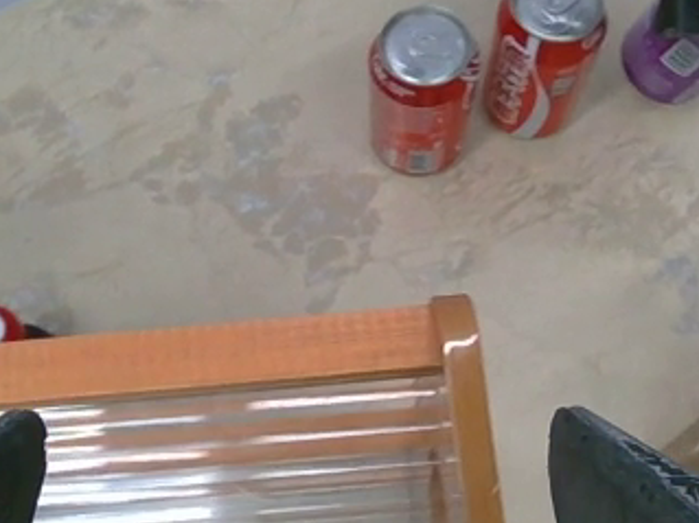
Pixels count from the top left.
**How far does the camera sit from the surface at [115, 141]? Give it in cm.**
60.5 cm

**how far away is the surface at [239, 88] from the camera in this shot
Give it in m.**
0.616 m

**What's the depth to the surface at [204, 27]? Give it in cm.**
63.5 cm

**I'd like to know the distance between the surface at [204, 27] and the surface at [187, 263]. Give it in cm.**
18.6 cm

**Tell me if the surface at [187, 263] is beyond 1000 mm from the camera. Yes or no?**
no

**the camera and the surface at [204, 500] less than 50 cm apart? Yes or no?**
yes

